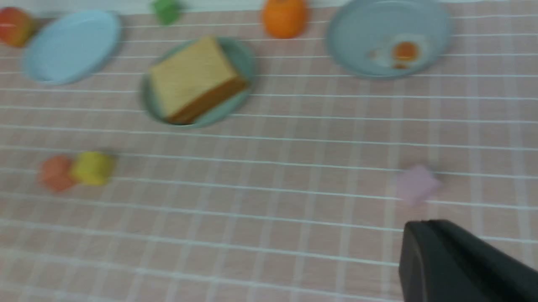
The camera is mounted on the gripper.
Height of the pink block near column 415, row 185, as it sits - 3.4cm.
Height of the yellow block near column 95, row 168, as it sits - 3.5cm.
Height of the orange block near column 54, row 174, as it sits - 3.6cm.
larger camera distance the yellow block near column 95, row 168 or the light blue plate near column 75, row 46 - The light blue plate.
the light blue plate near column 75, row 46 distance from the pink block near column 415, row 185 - 66.8cm.
